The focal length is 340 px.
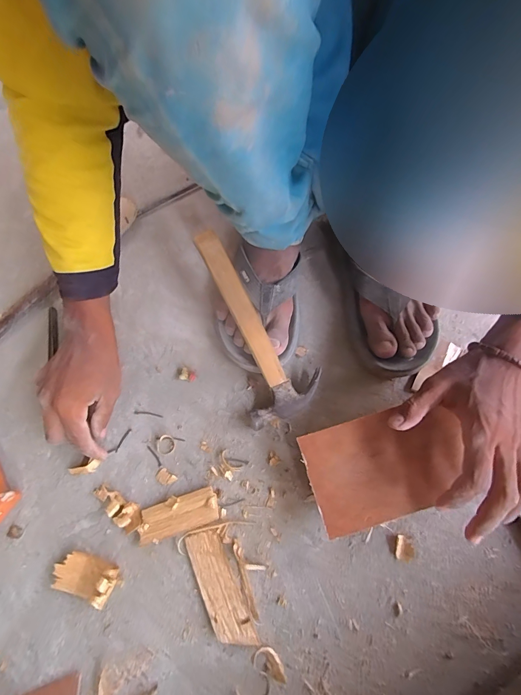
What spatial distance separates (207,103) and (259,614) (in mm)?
415

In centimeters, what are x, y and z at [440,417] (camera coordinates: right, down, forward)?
(19.4, 7.5, 36.6)

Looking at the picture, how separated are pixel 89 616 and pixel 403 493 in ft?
1.096

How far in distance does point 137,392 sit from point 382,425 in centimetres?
29.8

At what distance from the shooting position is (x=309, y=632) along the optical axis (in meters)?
0.326

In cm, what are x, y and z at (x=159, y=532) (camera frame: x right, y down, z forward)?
(-10.7, 19.5, 35.9)

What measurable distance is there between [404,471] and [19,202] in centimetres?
71.4

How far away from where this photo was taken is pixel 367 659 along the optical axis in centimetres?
31.5

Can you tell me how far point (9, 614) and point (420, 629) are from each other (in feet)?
1.321

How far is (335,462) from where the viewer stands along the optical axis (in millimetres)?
357

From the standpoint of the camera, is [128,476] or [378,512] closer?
[378,512]

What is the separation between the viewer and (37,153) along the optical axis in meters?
0.296

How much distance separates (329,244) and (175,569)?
0.457 metres

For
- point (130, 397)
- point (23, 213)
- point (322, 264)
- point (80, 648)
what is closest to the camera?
point (80, 648)

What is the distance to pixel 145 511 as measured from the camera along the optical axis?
372 mm

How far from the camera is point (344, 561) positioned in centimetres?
35.1

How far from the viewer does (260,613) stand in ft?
1.090

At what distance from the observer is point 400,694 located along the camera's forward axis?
0.305 meters

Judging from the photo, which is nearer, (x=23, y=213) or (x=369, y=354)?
(x=369, y=354)

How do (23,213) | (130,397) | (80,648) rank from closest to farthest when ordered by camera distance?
1. (80,648)
2. (130,397)
3. (23,213)

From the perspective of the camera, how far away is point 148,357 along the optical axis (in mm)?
457

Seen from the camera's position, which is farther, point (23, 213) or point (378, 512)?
point (23, 213)

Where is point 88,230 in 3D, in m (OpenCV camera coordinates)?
(-0.169, -0.115, 0.334)
